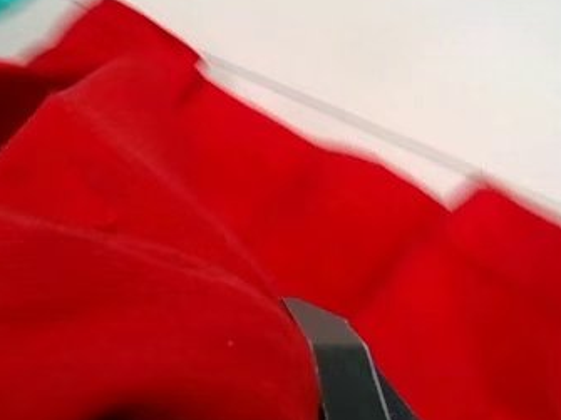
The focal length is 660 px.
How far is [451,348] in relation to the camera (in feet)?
0.52

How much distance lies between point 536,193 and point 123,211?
0.14 m

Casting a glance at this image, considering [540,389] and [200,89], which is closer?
[540,389]

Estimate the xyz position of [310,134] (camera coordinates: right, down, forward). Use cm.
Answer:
(1.0, -2.4, 21.7)

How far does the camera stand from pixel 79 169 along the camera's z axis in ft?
0.31

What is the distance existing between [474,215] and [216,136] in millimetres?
85

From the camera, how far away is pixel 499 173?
19.8 cm

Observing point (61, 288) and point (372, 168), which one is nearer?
point (61, 288)

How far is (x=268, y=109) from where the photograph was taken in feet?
0.75

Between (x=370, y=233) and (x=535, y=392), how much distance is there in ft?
0.19

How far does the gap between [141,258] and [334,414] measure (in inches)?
0.95

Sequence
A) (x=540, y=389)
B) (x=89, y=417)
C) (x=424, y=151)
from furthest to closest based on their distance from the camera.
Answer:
(x=424, y=151) → (x=540, y=389) → (x=89, y=417)

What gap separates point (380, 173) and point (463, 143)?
3.0cm

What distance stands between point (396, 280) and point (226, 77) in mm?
111

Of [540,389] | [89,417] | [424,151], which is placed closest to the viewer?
[89,417]

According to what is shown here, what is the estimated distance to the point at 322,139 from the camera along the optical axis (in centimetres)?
21.5

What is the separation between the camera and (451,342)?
0.519ft

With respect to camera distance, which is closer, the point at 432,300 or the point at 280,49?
the point at 432,300

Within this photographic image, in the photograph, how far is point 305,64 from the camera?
0.806 ft

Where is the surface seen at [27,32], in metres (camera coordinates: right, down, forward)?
(-0.108, -0.076, 0.280)

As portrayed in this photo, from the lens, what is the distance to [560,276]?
16.5 cm

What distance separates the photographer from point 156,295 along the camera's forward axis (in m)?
0.06

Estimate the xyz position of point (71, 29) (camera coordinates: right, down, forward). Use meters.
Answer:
(-0.081, -0.070, 0.256)
